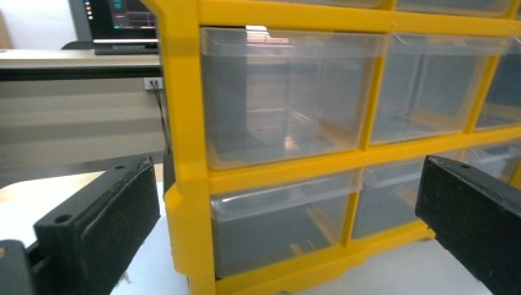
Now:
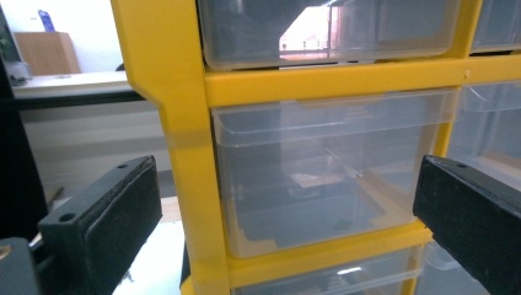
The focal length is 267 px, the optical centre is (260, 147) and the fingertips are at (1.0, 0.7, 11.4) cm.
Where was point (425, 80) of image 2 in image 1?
[363, 23]
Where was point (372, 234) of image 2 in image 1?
[322, 156]
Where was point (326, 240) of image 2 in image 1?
[287, 159]
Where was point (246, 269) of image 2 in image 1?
[222, 177]
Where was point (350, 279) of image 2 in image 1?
[306, 192]
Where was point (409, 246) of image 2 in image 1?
[352, 168]
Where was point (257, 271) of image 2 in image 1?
[231, 180]
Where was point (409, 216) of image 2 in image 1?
[352, 146]
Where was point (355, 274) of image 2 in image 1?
[310, 189]
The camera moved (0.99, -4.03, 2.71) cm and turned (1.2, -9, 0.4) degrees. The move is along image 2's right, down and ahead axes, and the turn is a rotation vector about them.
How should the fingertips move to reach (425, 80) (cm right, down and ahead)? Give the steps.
Same point in image 1: (363, 23)
Lens distortion: small
Without the rotation = (363, 23) rotated by (-1.2, 9, -0.4) degrees = (412, 20)
Parallax in y = 20 − 80 = -60 px
Pixels from centre = 20 − 147 = -127 px
Depth = (focal length × move down − pixels from centre × move ahead) / parallax = (267 × (-4.03) − (-127) × 2.71) / (-60) = (-1076.01 − (-344.17)) / (-60) = -731.84 / (-60) = 12.2 cm
Right of the camera = (x − centre x) × depth / focal length = (425 − 260) × 12.2 / 267 = 7.5 cm
Down from the camera = (y − centre y) × depth / focal length = (80 − 147) × 12.2 / 267 = -3.1 cm
From the fingertips = (right, down, depth) − fingertips = (7.5, -3.1, 12.2) − (1.0, 0.7, 11.4) = (6.5, -3.8, 0.8) cm
If I closed now, would that point be between the fingertips? no
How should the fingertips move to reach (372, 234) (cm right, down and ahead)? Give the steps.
Same point in image 1: (322, 156)
Lens distortion: small
Without the rotation = (322, 156) rotated by (-1.2, 9, -0.4) degrees = (368, 162)
Parallax in y = 162 − 234 = -72 px
Pixels from centre = 162 − 147 = 15 px
Depth = (focal length × move down − pixels from centre × move ahead) / parallax = (267 × (-4.03) − 15 × 2.71) / (-72) = (-1076.01 − 40.65) / (-72) = -1116.66 / (-72) = 15.5 cm
Right of the camera = (x − centre x) × depth / focal length = (372 − 260) × 15.5 / 267 = 6.5 cm
Down from the camera = (y − centre y) × depth / focal length = (234 − 147) × 15.5 / 267 = 5.1 cm
From the fingertips = (right, down, depth) − fingertips = (6.5, 5.1, 15.5) − (1.0, 0.7, 11.4) = (5.5, 4.4, 4.1) cm
If I closed now, would that point be between the fingertips? no
